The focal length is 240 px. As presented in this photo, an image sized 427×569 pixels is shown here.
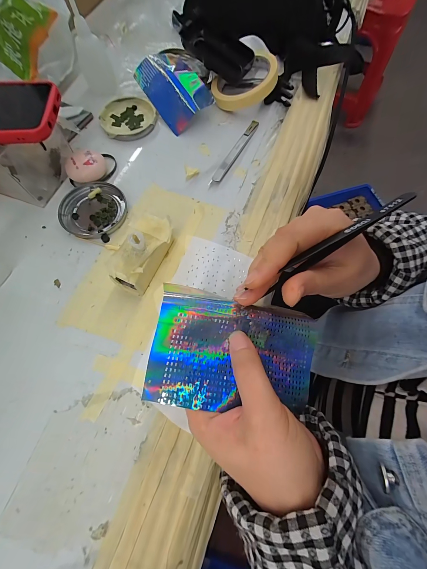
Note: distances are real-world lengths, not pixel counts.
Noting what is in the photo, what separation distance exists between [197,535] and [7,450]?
0.590ft

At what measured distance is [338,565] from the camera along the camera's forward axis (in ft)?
0.38

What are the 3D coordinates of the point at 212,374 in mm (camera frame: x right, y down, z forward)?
(0, 65, 169)

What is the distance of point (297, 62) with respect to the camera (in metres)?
0.37

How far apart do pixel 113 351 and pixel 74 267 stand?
0.11 m

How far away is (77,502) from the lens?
0.637ft

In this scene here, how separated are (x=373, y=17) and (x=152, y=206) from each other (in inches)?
68.65

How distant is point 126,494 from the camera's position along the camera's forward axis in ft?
0.64

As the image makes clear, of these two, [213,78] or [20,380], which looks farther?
[213,78]

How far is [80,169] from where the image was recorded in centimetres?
29.3

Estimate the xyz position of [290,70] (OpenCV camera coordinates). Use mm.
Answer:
(125, -345, 382)

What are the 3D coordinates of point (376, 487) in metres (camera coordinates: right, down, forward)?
(0.107, 0.134, 0.156)

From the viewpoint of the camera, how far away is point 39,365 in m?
0.23

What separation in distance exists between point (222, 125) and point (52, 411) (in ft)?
1.36

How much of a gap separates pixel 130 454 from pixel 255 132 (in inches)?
16.44

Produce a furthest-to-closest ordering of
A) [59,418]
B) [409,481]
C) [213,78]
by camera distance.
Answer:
[213,78], [59,418], [409,481]

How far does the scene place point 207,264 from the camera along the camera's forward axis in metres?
0.27

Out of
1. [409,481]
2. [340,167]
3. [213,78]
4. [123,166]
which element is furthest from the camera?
[340,167]

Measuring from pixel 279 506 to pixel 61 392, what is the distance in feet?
0.67

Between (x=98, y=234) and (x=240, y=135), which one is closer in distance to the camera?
(x=98, y=234)

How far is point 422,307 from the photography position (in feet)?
0.62

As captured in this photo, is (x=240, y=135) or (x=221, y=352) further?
(x=240, y=135)

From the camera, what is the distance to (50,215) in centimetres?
29.2
